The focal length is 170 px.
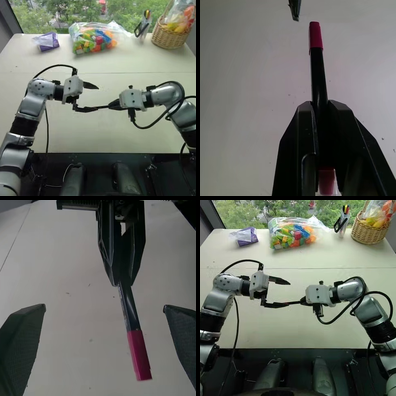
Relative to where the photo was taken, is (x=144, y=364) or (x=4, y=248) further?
(x=4, y=248)

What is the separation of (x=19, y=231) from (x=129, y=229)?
0.40m

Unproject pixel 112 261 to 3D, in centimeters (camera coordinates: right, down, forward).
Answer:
(1.0, -2.8, 12.7)

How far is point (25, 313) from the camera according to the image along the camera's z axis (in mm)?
76

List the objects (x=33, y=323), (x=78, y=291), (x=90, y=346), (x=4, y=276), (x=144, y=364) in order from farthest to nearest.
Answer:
(x=4, y=276), (x=78, y=291), (x=90, y=346), (x=144, y=364), (x=33, y=323)

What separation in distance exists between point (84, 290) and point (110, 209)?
13.3 centimetres

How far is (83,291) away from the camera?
245mm

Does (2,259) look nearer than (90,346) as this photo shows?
No

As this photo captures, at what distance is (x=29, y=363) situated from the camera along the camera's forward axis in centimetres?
7.6

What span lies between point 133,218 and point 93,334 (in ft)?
0.43

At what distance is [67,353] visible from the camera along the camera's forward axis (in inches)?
7.52

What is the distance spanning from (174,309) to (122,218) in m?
0.09

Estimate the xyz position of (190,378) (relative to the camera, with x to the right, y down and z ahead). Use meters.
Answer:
(0.043, 0.037, 0.079)

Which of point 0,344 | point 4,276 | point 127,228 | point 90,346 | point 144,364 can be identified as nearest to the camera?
point 0,344

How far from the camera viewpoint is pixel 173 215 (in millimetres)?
326

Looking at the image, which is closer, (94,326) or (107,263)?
(107,263)

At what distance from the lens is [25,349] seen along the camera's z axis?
0.232 ft

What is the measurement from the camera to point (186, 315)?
0.265ft

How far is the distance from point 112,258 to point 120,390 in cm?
11.6

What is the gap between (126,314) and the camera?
12.0 centimetres

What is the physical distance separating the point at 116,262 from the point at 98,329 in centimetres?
9.9

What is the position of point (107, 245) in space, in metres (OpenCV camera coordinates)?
(0.007, -0.040, 0.127)

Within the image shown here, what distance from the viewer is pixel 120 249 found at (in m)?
0.13
